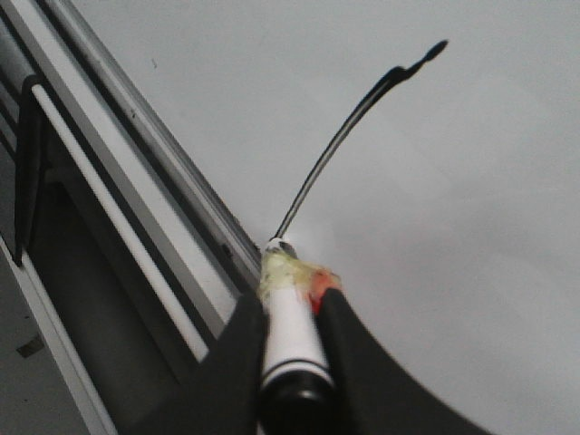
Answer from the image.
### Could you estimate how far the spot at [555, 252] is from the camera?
15.4 centimetres

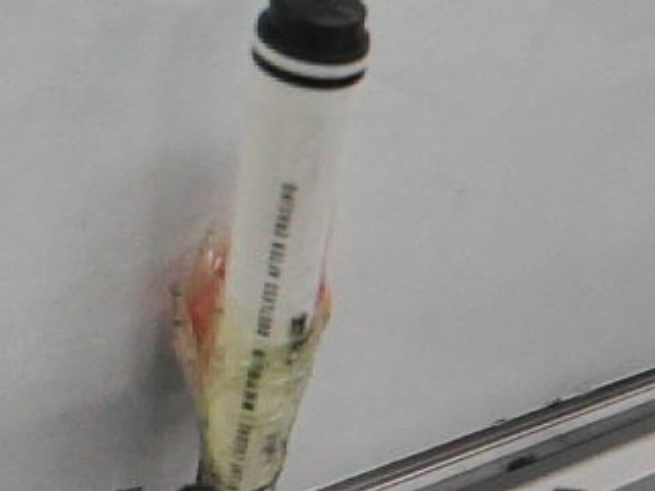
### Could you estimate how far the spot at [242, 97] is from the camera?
16.1 centimetres

